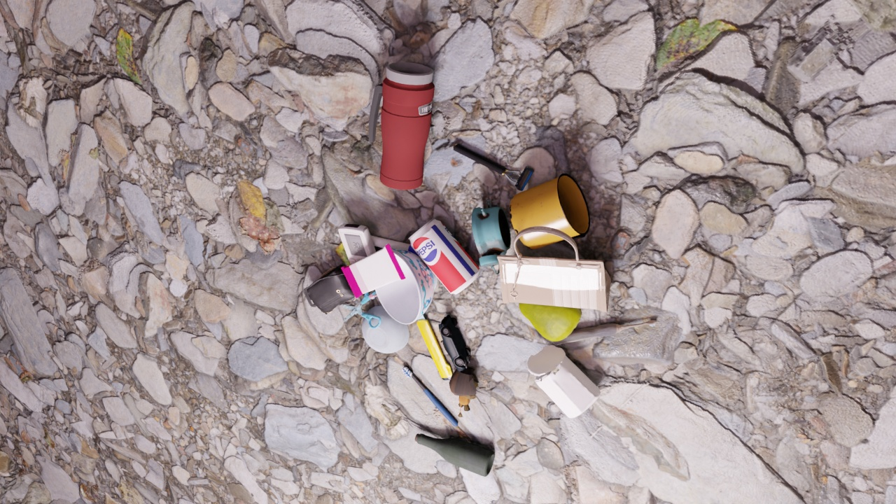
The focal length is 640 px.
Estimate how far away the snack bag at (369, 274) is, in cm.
120.6
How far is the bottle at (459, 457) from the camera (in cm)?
136.0
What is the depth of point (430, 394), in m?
1.345
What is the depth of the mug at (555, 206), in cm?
103.3
